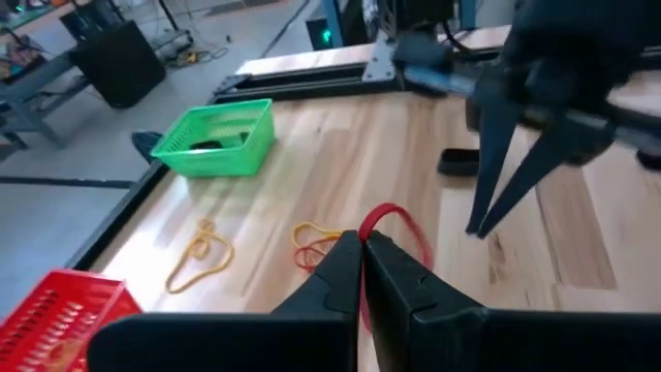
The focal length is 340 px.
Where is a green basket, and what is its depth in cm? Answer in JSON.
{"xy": [234, 124], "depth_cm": 51.7}
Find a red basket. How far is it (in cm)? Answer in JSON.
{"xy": [76, 301], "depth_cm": 35.1}
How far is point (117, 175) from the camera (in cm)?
233.3
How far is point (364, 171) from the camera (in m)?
0.409
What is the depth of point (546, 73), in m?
0.175
